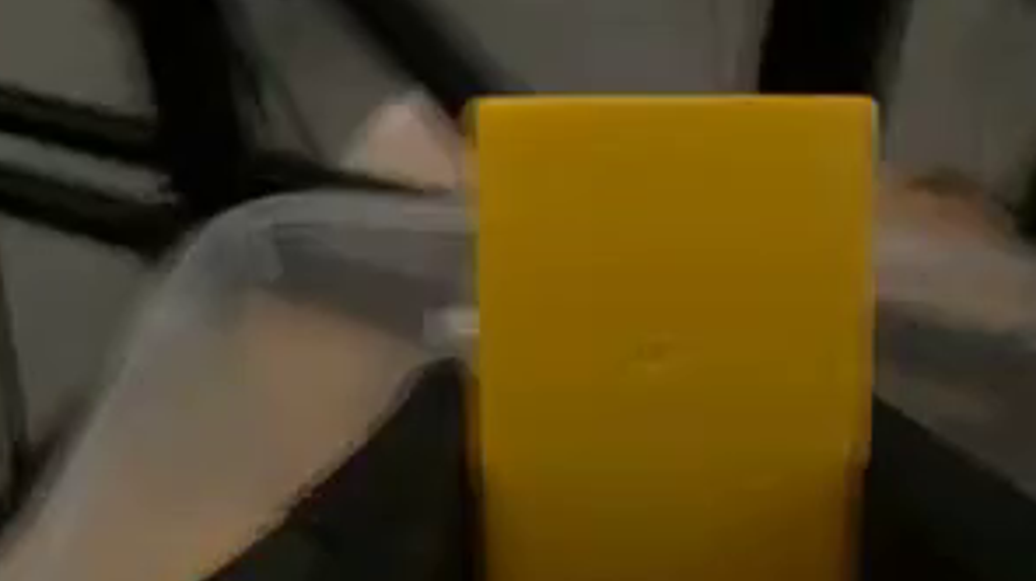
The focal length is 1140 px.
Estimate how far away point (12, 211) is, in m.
0.559
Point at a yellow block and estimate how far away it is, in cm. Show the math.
Location: (673, 442)
Opposite edges: (474, 477), (862, 477)
Size in pixels = 862 − 474 = 388 px
Actual size ≈ 3.0 cm
Distance = focal length × actual size / size in pixels = 1140 × 3.0 / 388 = 8.8 cm
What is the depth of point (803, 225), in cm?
8.6
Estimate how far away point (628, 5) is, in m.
2.014
